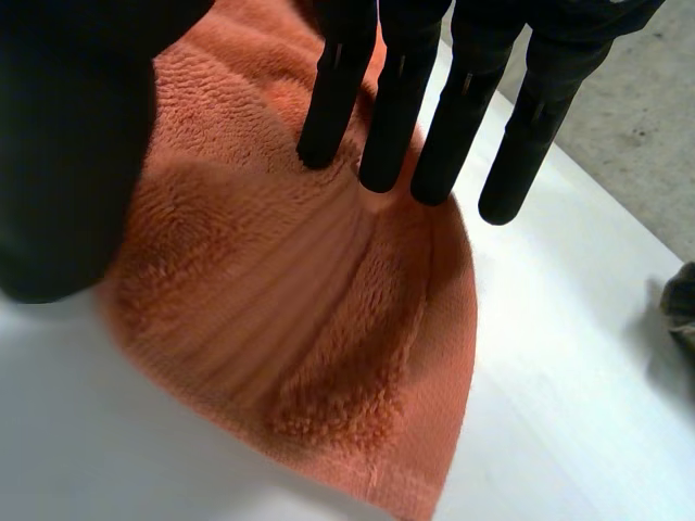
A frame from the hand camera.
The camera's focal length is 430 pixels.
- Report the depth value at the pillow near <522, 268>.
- This photo doesn't show any pillow.
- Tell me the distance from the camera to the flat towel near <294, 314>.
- Around 12.1 centimetres.
